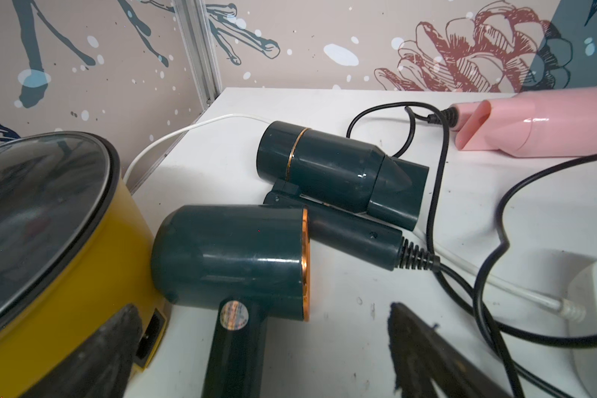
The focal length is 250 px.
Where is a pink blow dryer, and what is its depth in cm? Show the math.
Pixel: (562, 123)
Opposite edges: (533, 91), (537, 156)
Apparent size = √((537 − 533)² + (156 − 91)²) = 65 px
True size ≈ 6.3 cm
Depth = focal length × true size ÷ apparent size = 250 × 6.3 ÷ 65 = 24.2 cm
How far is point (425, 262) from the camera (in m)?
0.19
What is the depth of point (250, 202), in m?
0.29
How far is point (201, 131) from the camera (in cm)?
41.5
